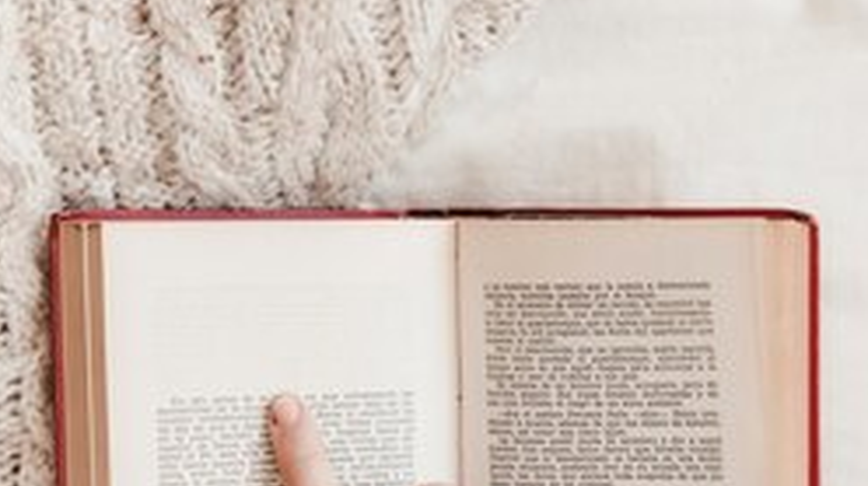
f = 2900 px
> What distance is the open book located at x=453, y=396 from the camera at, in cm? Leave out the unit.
98.9
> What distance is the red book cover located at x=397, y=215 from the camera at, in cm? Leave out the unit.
98.3
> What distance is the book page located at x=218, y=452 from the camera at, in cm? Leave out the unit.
97.3
